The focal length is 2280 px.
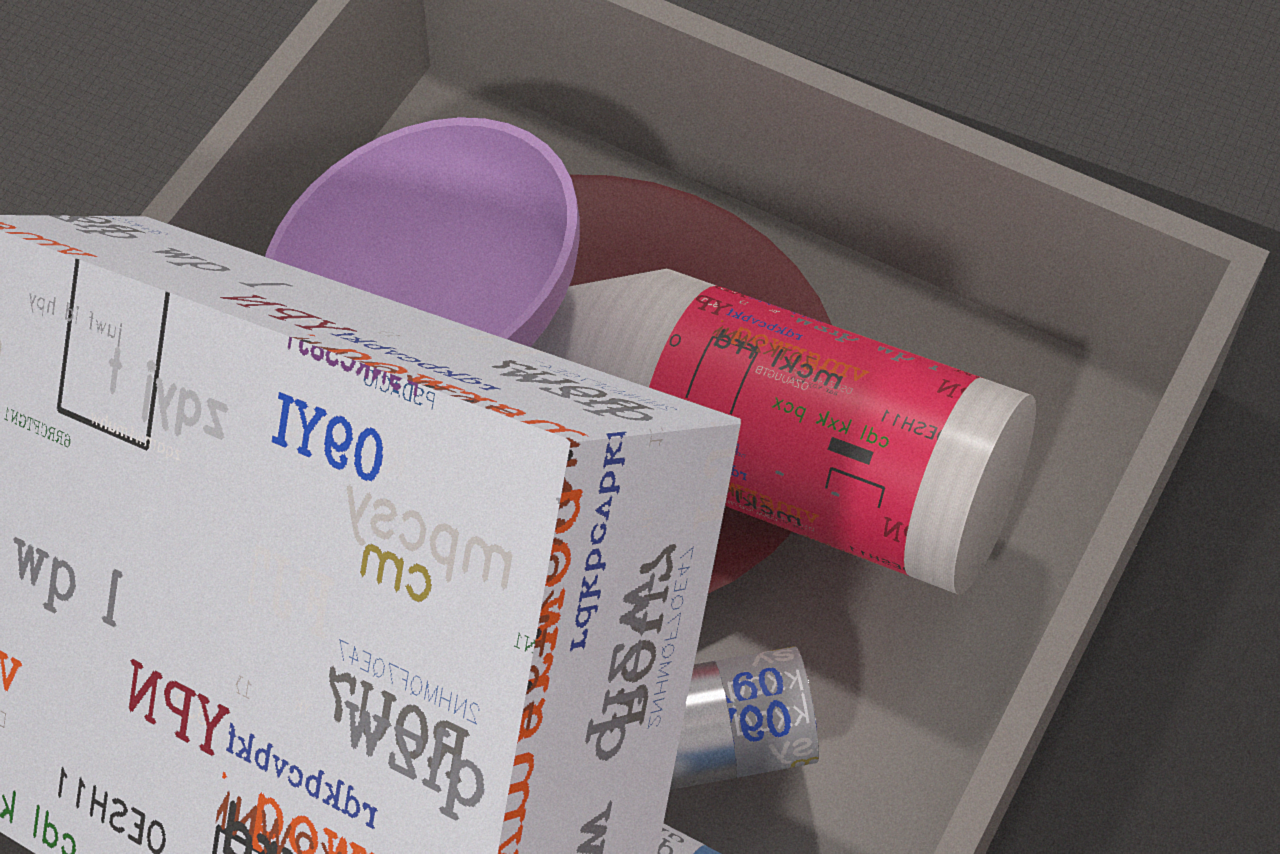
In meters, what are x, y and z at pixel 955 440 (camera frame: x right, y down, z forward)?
(0.086, 0.004, 0.624)

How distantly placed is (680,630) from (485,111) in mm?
345

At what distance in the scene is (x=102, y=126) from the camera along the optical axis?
75.93 inches

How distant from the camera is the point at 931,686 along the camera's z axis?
67.8 centimetres

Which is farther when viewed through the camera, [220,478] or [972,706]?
[972,706]

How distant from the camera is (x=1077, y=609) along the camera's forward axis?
0.611 m

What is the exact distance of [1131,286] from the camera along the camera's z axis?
70.5cm

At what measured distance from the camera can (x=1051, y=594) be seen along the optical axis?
2.280 feet

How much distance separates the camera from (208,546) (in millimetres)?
506

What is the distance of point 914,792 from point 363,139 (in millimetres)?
293

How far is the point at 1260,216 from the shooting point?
1890mm

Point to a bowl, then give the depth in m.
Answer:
(445, 225), 0.699 m

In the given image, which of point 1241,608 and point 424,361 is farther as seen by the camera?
point 1241,608

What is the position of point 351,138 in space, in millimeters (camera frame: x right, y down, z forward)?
(-97, -97, 769)

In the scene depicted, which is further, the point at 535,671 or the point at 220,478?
the point at 220,478

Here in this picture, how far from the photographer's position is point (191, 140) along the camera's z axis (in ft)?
6.304

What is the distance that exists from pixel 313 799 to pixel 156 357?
0.347 feet

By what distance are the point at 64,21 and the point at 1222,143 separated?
1.006m
